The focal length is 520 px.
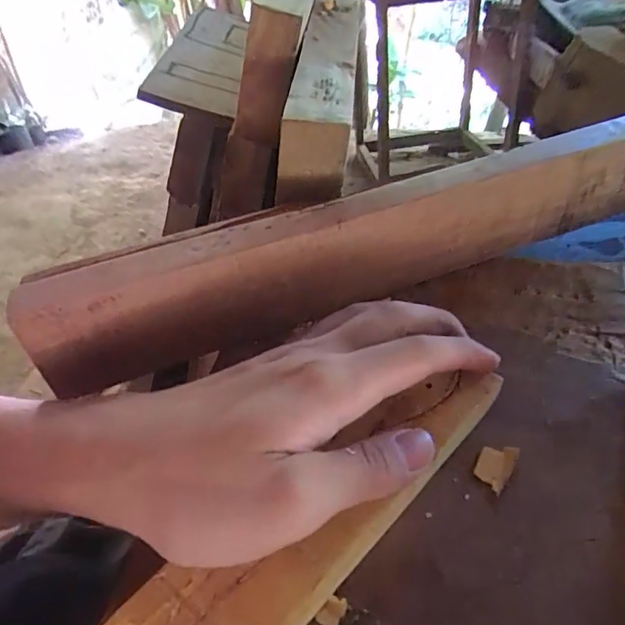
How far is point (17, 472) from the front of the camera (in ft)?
0.637

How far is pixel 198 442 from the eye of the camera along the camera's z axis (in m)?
0.173

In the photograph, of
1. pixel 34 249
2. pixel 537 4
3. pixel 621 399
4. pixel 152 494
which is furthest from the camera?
pixel 34 249

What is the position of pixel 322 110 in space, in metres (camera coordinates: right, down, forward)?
(0.005, -0.109, 0.278)

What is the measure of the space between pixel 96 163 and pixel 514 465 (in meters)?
2.451

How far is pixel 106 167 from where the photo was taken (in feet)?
7.389

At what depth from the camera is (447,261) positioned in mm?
285

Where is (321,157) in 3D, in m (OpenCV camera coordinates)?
(0.005, -0.083, 0.279)

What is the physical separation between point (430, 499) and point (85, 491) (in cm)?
12.6

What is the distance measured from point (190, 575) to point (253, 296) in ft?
0.398

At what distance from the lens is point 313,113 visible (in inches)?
10.86

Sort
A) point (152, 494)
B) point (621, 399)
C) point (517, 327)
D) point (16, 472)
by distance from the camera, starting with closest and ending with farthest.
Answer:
point (152, 494) → point (16, 472) → point (621, 399) → point (517, 327)

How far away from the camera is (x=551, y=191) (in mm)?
284

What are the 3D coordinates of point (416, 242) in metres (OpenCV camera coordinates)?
(0.054, -0.036, 0.268)

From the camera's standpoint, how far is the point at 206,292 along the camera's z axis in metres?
0.243

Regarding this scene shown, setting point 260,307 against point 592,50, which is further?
point 592,50

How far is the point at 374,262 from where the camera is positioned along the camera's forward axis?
26.5 centimetres

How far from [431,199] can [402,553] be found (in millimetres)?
161

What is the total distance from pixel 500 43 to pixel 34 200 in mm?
1753

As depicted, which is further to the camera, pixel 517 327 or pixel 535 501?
pixel 517 327

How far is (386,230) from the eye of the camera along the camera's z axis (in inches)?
10.12

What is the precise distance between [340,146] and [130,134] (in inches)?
104.21

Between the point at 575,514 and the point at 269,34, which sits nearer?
the point at 575,514
